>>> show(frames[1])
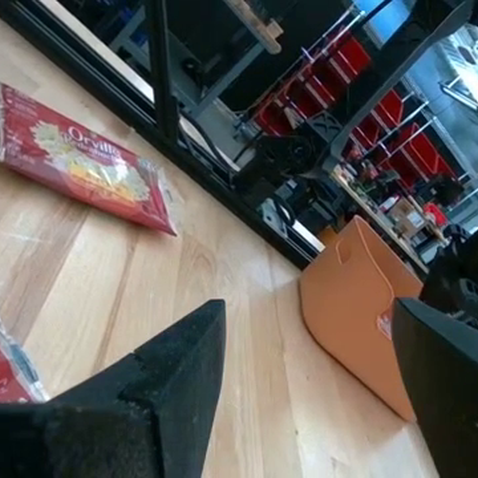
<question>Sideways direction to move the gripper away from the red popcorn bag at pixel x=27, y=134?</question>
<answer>Right</answer>
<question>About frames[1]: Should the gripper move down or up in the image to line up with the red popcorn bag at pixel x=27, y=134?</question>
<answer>Up</answer>
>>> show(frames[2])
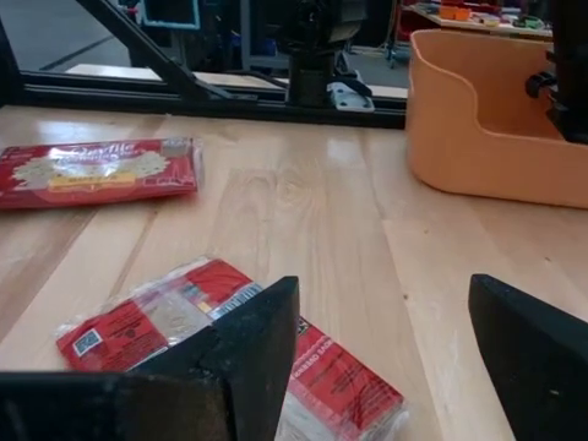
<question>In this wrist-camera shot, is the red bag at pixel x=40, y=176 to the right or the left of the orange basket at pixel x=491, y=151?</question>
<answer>Left</answer>
